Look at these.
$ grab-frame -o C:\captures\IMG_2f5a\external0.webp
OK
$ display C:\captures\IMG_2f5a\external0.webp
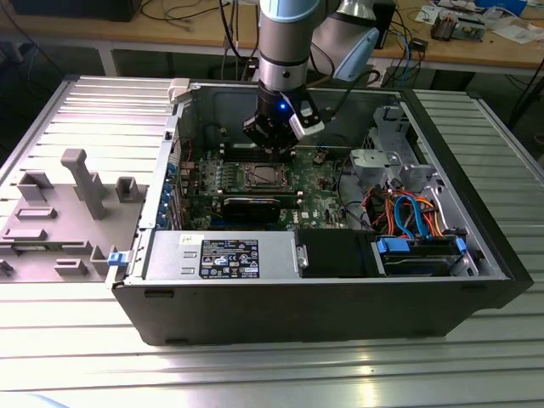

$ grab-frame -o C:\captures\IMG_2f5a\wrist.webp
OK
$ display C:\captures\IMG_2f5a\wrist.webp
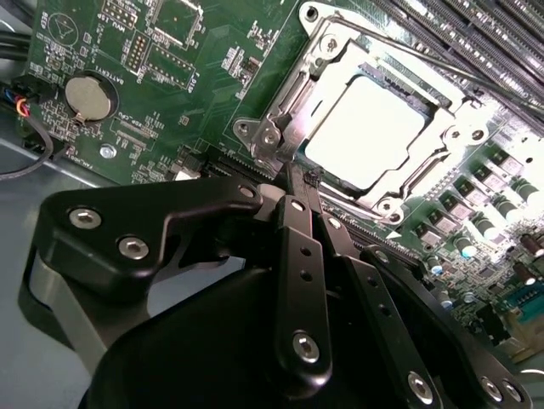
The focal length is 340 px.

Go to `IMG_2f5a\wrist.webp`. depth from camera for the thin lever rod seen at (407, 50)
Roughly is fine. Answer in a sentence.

The thin lever rod seen at (407, 50) has a depth from the camera of 14 cm.

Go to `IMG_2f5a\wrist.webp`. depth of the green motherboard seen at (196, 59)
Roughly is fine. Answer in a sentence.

The green motherboard seen at (196, 59) lies at roughly 14 cm from the camera.

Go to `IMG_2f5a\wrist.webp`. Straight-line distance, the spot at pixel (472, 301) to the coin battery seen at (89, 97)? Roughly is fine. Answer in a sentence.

Going straight from the spot at pixel (472, 301) to the coin battery seen at (89, 97) covers 25 cm.

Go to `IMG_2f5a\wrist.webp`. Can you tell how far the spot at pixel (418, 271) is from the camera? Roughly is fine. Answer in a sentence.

The scene depth at the spot at pixel (418, 271) is 19 cm.

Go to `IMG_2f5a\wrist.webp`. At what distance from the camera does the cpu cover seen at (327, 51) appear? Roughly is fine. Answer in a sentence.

The cpu cover seen at (327, 51) lies at roughly 13 cm from the camera.

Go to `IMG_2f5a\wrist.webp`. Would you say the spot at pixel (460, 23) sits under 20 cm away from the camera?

Yep

